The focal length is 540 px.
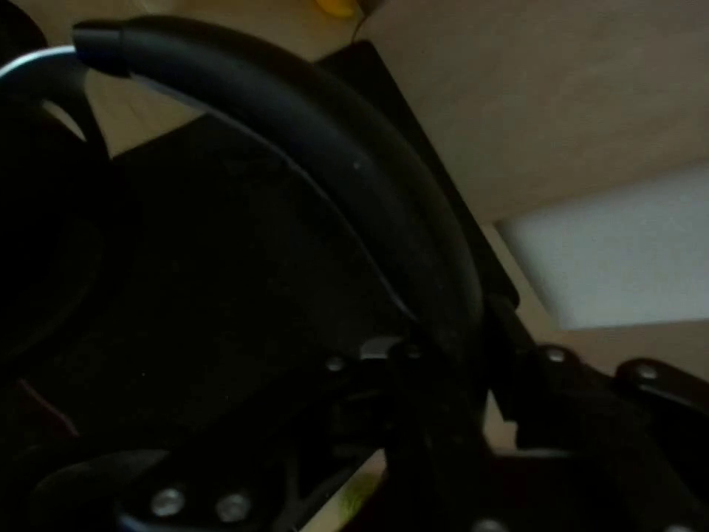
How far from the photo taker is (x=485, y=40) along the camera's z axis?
22.09 inches

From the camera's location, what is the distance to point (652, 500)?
0.07 meters

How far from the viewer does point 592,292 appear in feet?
2.44

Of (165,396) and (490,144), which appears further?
(490,144)

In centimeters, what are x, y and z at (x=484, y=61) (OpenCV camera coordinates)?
(13.8, -21.7, 57.5)

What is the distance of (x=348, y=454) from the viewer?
12.2 cm

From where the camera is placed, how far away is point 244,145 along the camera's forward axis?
0.57m

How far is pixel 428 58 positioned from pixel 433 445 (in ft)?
1.99

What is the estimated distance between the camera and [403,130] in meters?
0.67

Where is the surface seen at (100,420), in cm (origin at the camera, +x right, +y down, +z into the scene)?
(-21.4, 13.0, 46.0)

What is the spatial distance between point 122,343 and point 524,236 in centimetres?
53.2

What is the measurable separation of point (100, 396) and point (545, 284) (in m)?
0.60

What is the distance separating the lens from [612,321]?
29.76 inches

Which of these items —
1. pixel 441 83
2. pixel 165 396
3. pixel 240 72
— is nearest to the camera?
pixel 240 72

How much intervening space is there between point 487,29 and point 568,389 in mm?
527

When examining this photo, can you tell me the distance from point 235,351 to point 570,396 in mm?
461

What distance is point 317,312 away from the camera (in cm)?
58.6

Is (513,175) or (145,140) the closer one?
(145,140)

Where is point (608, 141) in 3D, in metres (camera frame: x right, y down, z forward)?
(0.251, -0.123, 0.534)

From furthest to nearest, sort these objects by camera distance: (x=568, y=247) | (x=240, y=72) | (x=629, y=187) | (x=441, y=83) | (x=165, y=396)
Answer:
(x=568, y=247), (x=441, y=83), (x=629, y=187), (x=165, y=396), (x=240, y=72)

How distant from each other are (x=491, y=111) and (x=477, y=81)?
0.121 feet

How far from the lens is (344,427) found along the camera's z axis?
0.390 ft
